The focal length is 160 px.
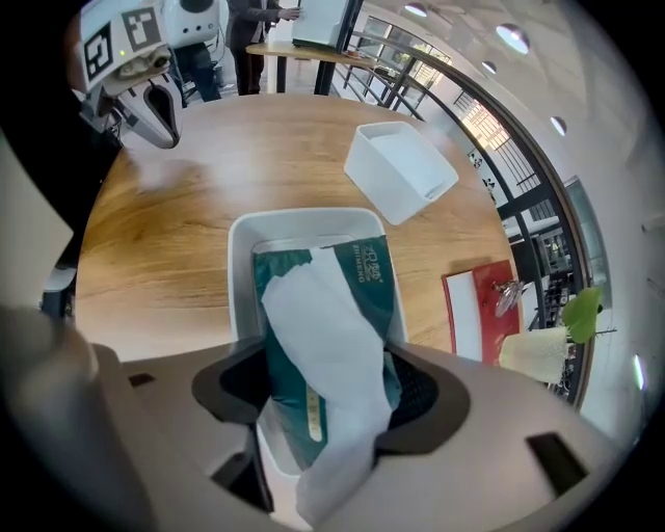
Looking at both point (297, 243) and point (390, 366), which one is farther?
point (297, 243)

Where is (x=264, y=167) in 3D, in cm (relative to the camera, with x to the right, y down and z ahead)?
(-9.4, -13.3, 19.3)

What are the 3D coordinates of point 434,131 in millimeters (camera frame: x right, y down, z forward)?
(324, -407, 352)

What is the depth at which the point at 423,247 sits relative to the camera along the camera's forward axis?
0.22m

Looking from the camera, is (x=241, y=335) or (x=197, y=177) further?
(x=197, y=177)

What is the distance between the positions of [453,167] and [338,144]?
31.8 cm

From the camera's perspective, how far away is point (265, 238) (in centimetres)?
15.4

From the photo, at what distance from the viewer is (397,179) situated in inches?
6.31

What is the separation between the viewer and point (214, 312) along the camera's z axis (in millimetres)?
141

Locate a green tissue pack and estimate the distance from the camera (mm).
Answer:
[369,273], 83 mm

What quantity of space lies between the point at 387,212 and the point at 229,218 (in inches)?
7.94

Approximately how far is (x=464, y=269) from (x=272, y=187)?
13.33 inches

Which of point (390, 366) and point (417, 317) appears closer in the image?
point (390, 366)

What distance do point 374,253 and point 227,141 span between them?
0.960 feet

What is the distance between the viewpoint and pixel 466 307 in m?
0.17

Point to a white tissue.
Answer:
[323,344]

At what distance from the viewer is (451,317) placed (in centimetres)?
20.1

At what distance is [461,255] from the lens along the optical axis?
0.782 feet

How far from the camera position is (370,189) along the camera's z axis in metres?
0.20
